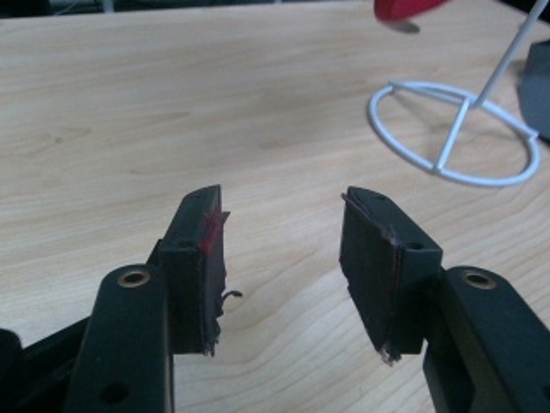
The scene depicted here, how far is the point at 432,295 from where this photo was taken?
0.255 feet

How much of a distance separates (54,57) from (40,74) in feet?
0.095

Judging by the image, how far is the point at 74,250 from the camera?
0.184m

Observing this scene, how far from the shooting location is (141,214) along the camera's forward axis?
8.15 inches

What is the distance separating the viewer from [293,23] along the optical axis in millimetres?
428

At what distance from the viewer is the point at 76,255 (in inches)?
7.17

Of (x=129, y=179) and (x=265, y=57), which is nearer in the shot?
(x=129, y=179)

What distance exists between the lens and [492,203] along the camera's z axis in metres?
0.265

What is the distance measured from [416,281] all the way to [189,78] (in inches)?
11.24

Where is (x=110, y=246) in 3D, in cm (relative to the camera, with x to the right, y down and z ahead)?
(-8.6, 2.1, 18.9)

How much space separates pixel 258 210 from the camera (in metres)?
0.224

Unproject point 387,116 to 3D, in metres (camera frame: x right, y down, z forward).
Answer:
(0.094, -0.076, 0.321)

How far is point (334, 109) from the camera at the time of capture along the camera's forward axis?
315mm

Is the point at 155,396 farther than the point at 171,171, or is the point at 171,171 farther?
the point at 171,171

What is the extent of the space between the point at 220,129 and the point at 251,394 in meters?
0.181

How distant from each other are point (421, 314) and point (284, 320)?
0.108m

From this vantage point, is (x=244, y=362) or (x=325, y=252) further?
(x=325, y=252)
